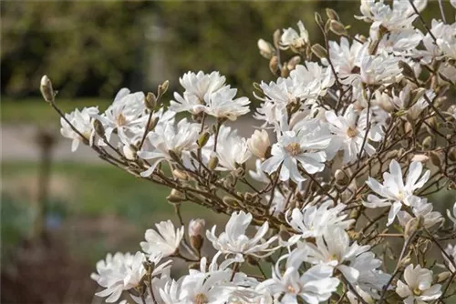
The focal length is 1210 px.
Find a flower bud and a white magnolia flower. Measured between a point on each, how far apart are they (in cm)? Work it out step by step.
Flower bud: pixel (196, 233), depth: about 146.0 cm
White magnolia flower: pixel (341, 254), depth: about 122.5 cm
Gap in the image plane: about 15.4 cm
Depth gap = 146.0 - 122.5 = 23.5 cm
Straight-line distance = sqrt(gap in the image plane^2 + depth gap^2) = sqrt(15.4^2 + 23.5^2) = 28.1 cm
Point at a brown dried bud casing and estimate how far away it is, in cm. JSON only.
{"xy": [46, 89], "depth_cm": 147.2}
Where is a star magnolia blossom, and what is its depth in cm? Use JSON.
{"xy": [240, 238], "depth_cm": 130.0}
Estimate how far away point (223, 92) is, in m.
1.386
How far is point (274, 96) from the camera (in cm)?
134.8
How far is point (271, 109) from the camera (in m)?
1.393
